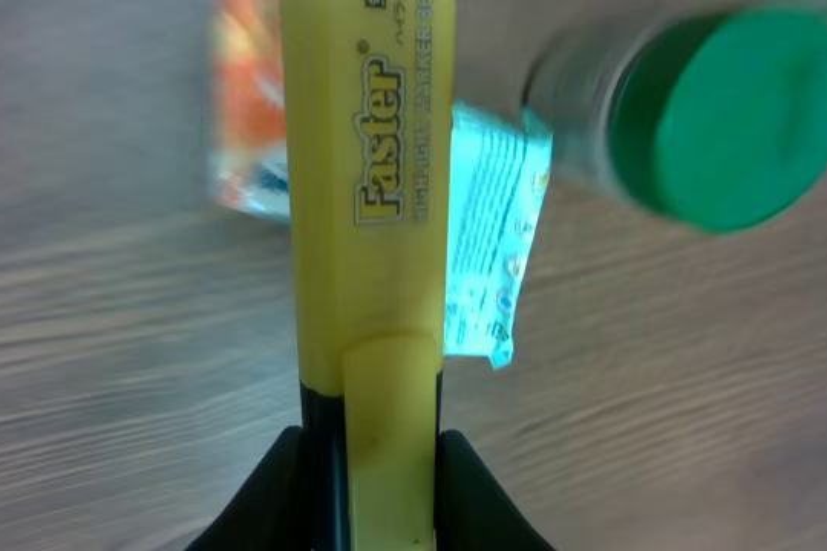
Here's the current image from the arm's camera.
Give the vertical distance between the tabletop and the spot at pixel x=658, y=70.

about 73 mm

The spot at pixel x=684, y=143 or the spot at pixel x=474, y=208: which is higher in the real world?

the spot at pixel x=684, y=143

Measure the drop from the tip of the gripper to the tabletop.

about 137 mm

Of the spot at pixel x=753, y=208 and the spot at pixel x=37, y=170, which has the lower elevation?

the spot at pixel x=37, y=170

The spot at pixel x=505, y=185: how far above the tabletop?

about 31 mm

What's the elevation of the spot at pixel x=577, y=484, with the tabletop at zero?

about 0 mm

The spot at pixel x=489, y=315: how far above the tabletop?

about 22 mm

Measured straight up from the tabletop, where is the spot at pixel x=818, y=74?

about 82 mm

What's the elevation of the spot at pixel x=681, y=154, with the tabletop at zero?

about 81 mm

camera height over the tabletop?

about 209 mm

